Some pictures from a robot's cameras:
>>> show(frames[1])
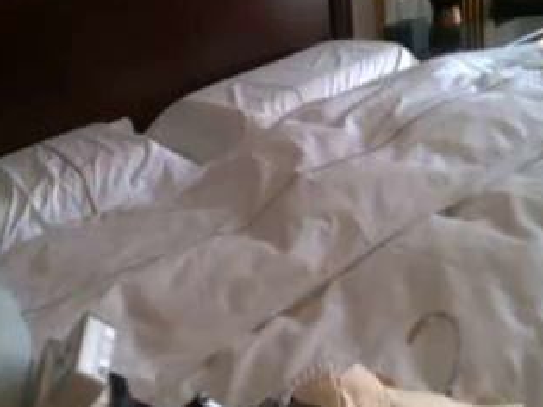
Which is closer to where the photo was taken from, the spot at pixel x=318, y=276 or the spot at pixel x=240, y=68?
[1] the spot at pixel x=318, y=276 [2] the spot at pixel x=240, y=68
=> [1] the spot at pixel x=318, y=276
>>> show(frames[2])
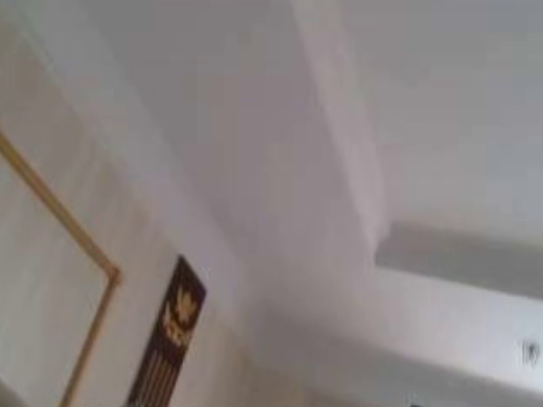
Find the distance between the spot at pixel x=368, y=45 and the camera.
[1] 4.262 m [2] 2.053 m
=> [2] 2.053 m
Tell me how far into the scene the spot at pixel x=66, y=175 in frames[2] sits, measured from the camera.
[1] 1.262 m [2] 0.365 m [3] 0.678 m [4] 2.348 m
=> [4] 2.348 m
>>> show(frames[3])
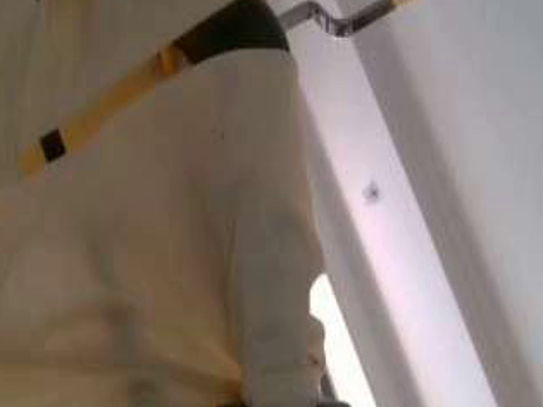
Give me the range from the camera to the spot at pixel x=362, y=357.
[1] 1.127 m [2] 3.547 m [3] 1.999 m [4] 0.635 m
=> [2] 3.547 m
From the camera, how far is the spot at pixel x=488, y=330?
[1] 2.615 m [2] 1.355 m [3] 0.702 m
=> [1] 2.615 m
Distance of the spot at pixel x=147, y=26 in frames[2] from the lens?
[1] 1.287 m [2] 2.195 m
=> [2] 2.195 m
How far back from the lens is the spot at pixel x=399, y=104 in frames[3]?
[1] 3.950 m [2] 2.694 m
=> [2] 2.694 m
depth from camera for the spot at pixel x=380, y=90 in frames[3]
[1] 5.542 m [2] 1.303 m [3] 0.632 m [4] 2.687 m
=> [4] 2.687 m
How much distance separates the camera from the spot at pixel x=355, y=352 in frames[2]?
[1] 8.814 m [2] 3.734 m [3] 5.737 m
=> [2] 3.734 m
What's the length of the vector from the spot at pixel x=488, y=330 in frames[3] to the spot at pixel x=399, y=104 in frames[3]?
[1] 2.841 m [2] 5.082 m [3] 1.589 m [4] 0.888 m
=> [4] 0.888 m
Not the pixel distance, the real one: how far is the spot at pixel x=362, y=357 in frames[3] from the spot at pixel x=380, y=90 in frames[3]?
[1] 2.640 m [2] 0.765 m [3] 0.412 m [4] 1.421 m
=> [4] 1.421 m
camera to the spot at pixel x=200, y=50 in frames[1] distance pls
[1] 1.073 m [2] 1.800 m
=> [2] 1.800 m
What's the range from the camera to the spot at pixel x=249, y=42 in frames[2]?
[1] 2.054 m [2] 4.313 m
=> [1] 2.054 m
